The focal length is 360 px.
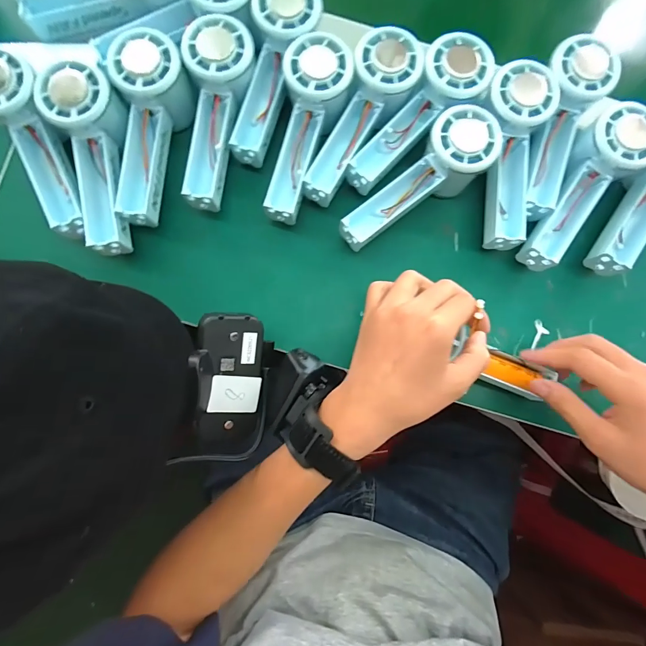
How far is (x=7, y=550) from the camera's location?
137 millimetres

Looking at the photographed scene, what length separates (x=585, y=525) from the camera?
79.9 centimetres

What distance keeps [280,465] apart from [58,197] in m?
0.303

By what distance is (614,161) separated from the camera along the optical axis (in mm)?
300

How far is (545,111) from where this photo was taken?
30.0cm

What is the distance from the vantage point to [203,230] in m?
0.336

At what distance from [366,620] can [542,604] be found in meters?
0.799

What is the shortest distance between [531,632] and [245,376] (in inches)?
31.95

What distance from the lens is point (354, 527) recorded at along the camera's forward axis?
380 mm

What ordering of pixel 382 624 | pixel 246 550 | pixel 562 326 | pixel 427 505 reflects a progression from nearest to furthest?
1. pixel 246 550
2. pixel 382 624
3. pixel 562 326
4. pixel 427 505

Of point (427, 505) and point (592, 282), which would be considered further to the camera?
point (427, 505)

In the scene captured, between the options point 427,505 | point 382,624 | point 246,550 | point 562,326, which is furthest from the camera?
point 427,505

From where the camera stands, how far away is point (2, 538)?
0.133 meters

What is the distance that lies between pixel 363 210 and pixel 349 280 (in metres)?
0.067

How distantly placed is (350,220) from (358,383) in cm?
13.8

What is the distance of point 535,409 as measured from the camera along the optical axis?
0.326m

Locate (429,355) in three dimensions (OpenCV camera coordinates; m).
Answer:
(0.071, 0.021, 0.237)

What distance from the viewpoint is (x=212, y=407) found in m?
0.283

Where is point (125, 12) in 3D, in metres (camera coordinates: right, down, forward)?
(-0.180, -0.285, 0.336)

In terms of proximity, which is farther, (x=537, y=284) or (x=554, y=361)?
(x=537, y=284)

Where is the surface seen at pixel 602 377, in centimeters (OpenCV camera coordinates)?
(19.8, 3.8, 25.0)

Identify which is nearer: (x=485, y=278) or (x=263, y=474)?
(x=263, y=474)

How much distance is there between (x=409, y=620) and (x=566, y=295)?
1.072 feet
